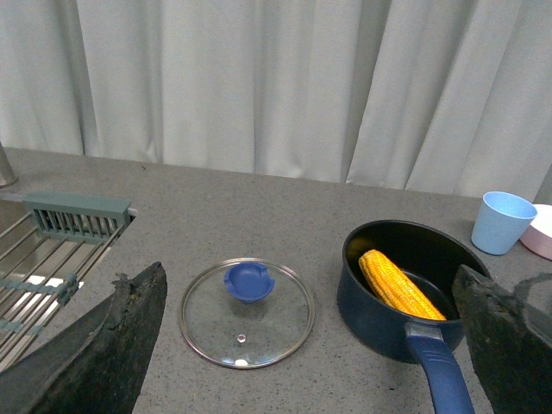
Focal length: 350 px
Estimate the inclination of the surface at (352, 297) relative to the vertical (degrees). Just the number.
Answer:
2
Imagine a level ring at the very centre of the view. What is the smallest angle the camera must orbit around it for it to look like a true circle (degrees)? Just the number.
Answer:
57
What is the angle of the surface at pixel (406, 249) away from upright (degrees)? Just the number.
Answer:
2
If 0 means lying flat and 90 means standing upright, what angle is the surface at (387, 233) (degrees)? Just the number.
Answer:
85
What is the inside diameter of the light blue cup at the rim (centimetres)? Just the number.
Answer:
6.8
